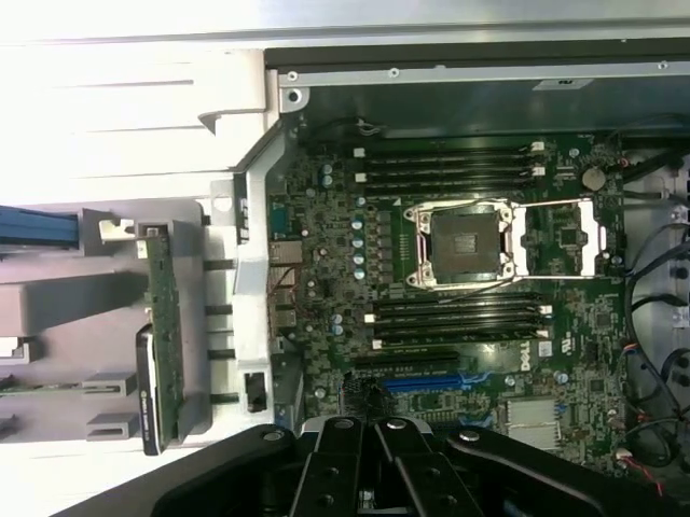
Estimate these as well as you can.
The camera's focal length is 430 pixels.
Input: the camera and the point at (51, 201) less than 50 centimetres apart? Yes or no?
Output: yes
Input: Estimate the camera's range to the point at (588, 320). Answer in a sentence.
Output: The point at (588, 320) sits about 36.9 centimetres away.
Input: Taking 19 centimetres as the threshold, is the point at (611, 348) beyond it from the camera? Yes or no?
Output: yes
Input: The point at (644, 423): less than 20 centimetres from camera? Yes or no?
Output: no
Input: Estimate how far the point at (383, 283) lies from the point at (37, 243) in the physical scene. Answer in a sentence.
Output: I get 25.5 centimetres.
